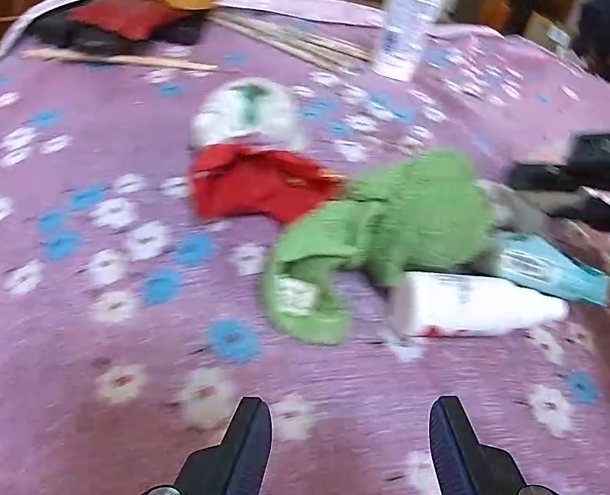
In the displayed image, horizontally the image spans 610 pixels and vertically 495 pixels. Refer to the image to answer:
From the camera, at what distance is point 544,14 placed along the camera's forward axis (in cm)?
343.9

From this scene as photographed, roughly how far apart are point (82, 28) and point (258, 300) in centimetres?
31.5

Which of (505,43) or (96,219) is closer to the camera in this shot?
(96,219)

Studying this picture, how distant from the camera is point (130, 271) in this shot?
8.45 inches

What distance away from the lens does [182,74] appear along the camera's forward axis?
0.378 metres

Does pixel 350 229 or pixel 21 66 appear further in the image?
pixel 21 66

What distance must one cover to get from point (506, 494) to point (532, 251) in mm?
168

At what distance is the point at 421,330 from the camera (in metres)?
0.205

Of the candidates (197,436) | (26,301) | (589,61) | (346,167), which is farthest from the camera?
(589,61)

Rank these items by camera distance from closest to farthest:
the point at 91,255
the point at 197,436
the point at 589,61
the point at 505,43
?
1. the point at 197,436
2. the point at 91,255
3. the point at 505,43
4. the point at 589,61

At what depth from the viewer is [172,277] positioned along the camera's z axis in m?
0.216

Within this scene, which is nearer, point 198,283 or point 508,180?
point 198,283

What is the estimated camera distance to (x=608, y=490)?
0.161 meters

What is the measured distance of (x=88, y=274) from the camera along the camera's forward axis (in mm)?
209

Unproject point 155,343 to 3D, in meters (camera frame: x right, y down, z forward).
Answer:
(-0.064, 0.039, 0.189)

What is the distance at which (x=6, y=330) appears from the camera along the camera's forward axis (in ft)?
0.581

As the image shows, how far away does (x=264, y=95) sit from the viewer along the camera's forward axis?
0.268 metres

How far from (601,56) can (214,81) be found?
295.9 centimetres

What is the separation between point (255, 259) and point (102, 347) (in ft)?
0.286

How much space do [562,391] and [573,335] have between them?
4.5cm

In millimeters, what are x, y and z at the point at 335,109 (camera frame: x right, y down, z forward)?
(23, -113, 373)

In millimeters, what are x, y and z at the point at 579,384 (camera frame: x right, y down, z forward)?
(142, 69, 206)

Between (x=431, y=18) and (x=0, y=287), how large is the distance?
0.423 meters
